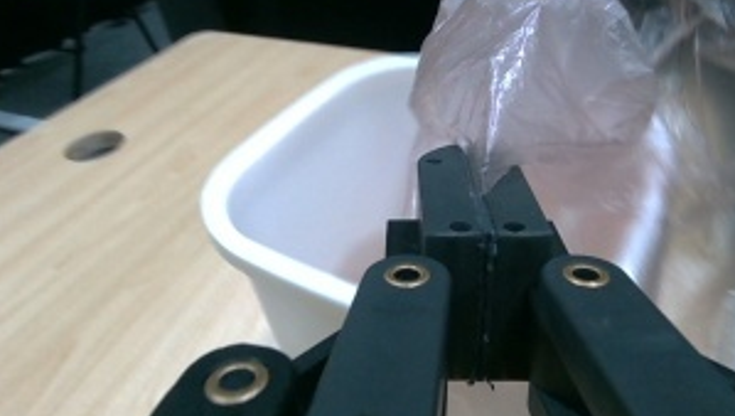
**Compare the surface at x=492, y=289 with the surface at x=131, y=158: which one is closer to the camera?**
The surface at x=492, y=289

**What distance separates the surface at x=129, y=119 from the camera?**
20.9 in

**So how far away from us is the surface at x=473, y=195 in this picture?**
3.8 in

